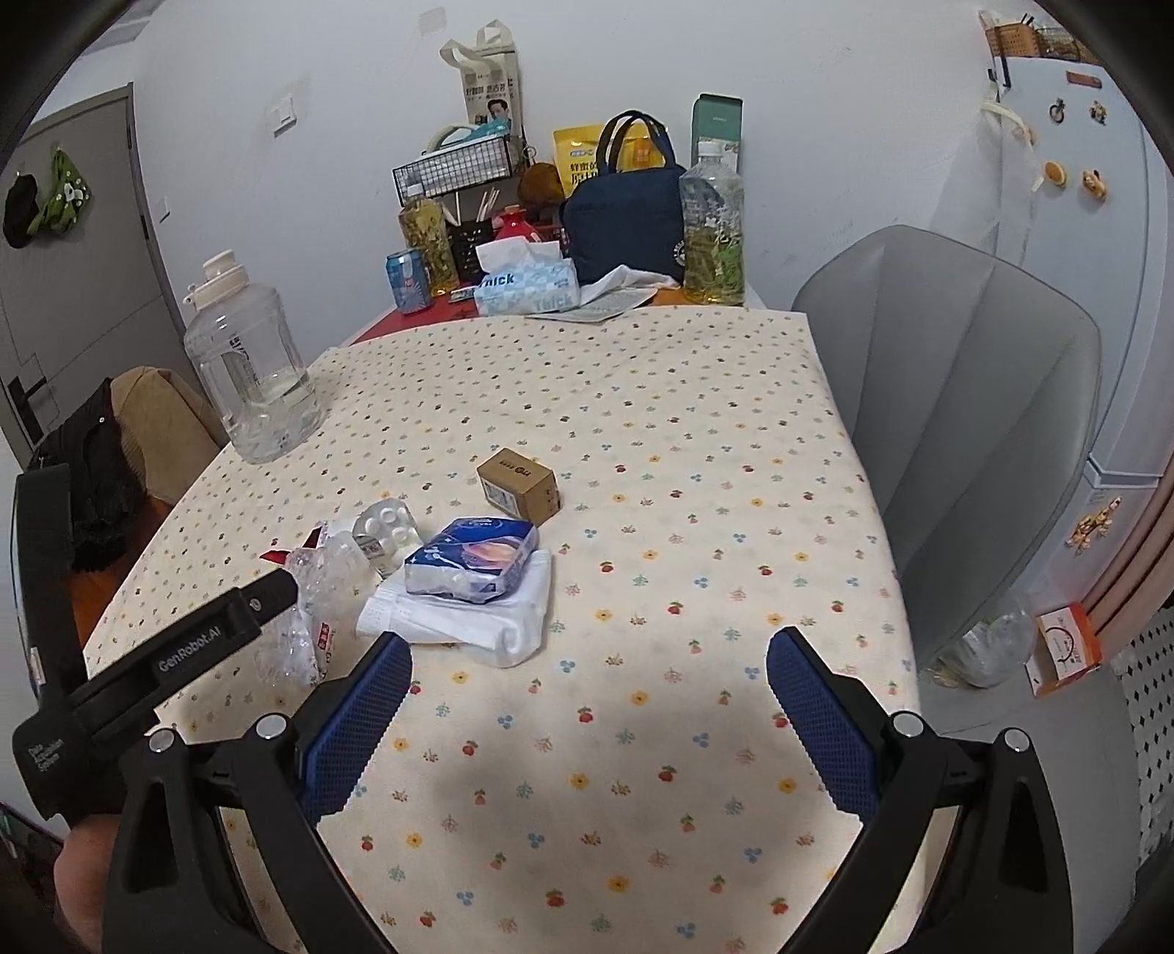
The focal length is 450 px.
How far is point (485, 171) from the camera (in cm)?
69.3
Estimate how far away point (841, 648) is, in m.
0.196
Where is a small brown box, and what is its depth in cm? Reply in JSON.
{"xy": [523, 488], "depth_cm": 26.2}
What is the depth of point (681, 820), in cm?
14.9
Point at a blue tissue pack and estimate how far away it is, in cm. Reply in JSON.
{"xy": [475, 561], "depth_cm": 21.4}
